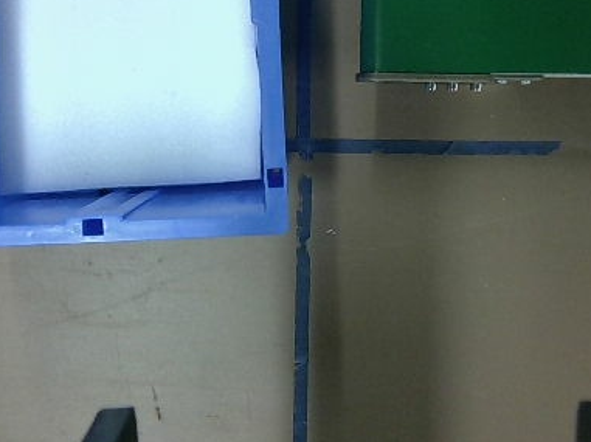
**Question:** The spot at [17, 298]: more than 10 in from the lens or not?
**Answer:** yes

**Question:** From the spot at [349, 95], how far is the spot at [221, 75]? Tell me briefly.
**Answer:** That's roughly 3.7 in.

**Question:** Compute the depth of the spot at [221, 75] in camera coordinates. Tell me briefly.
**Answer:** Looks like 18.6 in.

